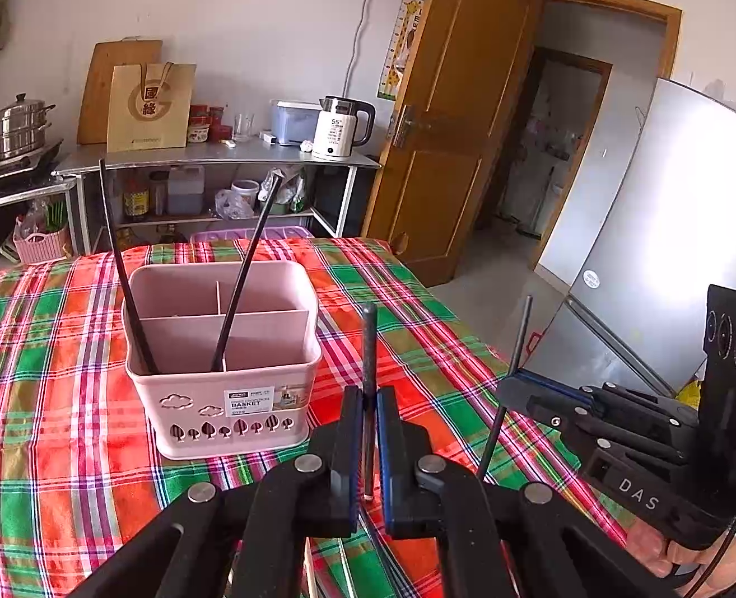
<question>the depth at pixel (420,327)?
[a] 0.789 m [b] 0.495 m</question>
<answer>b</answer>
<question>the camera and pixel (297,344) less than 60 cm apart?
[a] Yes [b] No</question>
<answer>a</answer>
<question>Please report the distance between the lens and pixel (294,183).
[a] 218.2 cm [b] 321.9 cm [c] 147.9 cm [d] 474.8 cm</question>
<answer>c</answer>
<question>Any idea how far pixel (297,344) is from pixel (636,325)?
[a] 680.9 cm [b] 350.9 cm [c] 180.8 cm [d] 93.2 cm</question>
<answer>d</answer>
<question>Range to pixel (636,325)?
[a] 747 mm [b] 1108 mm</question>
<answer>a</answer>
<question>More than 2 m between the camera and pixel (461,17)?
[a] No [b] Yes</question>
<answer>a</answer>
